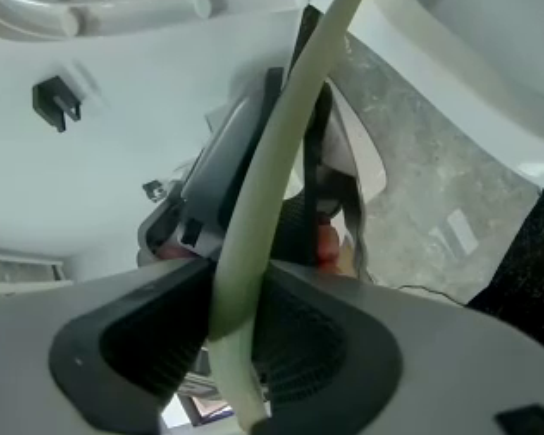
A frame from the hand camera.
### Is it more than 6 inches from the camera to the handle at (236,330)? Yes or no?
No

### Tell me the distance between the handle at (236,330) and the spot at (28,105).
40.5 inches

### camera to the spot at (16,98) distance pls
21.8 inches

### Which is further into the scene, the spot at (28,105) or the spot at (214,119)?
The spot at (214,119)

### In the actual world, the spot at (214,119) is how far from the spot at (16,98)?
29.5 inches

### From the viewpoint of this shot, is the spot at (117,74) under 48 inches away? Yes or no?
Yes

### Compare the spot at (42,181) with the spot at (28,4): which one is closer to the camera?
The spot at (28,4)

